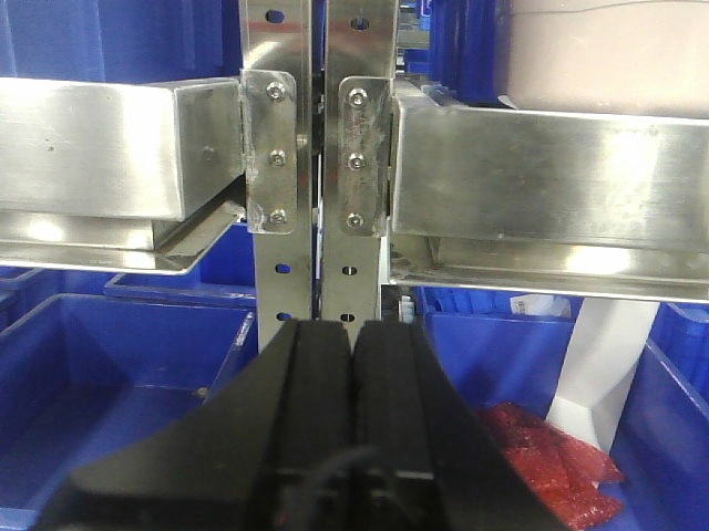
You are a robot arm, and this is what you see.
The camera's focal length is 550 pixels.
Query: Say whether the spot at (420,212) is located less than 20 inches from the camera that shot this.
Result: Yes.
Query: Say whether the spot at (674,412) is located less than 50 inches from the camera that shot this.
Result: Yes.
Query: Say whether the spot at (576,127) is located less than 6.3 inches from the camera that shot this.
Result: No.
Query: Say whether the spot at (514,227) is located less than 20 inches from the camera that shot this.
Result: Yes.
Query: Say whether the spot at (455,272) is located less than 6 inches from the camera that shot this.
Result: No.
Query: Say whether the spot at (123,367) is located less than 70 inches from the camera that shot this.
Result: Yes.
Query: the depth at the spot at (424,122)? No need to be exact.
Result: 11 inches.
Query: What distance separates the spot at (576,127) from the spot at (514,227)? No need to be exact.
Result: 2 inches.
